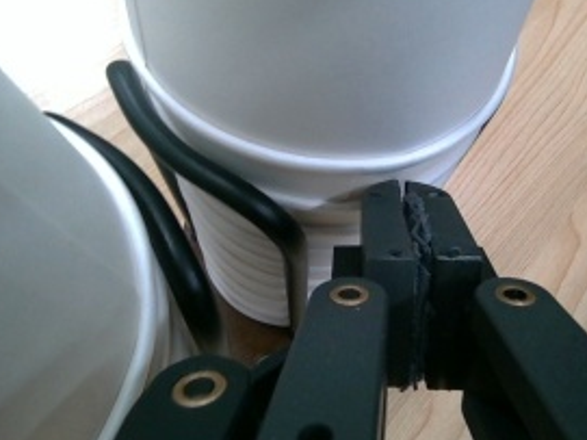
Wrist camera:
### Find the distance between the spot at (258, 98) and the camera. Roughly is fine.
roughly 9 centimeters

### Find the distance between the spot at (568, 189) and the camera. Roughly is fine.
roughly 26 centimeters

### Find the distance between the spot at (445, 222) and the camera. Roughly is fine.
roughly 9 centimeters

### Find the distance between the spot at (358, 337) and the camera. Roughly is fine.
roughly 6 centimeters

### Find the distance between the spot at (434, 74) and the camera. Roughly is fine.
roughly 9 centimeters

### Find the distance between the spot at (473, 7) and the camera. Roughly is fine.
roughly 8 centimeters

